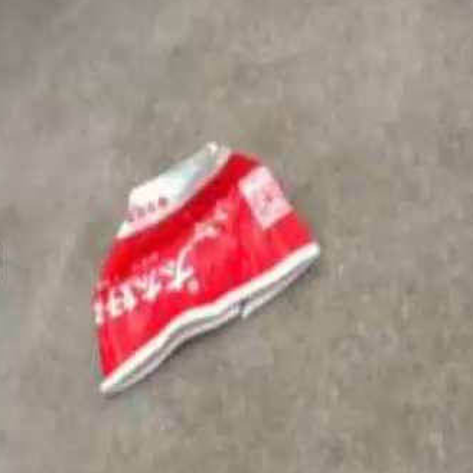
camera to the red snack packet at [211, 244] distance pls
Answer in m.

The red snack packet at [211, 244] sits about 0.513 meters away.

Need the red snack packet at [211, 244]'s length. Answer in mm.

Estimated 152 millimeters.

